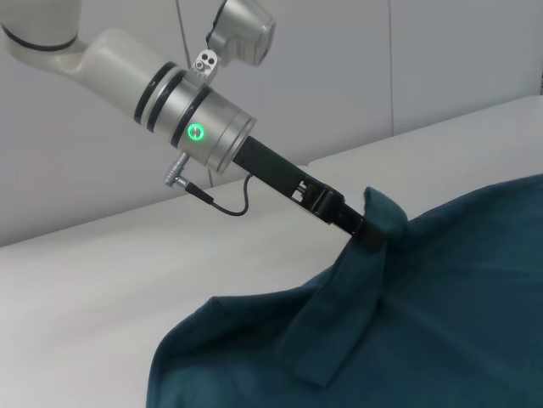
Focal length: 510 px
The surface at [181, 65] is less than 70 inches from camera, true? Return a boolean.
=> true
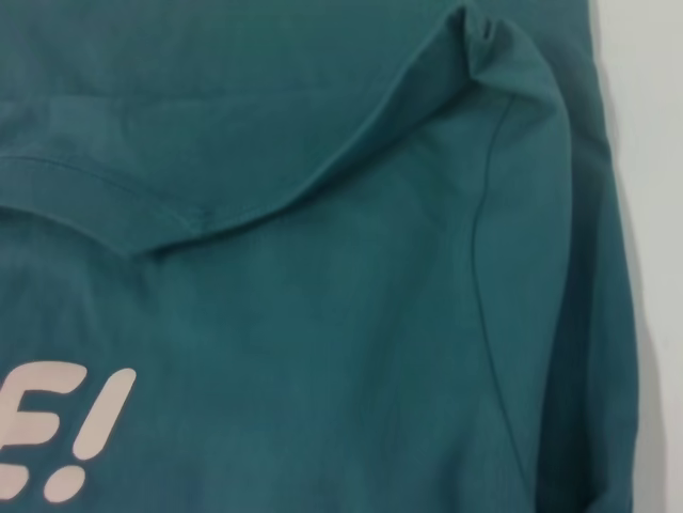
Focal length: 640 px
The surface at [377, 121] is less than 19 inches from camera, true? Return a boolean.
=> true
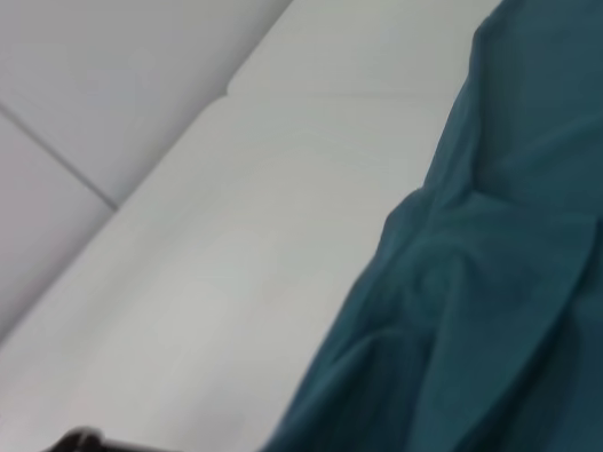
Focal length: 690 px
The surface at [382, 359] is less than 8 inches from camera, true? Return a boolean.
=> false
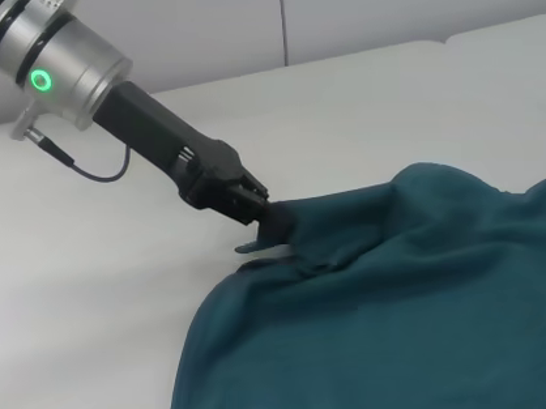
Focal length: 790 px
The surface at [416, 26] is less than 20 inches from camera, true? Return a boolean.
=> false
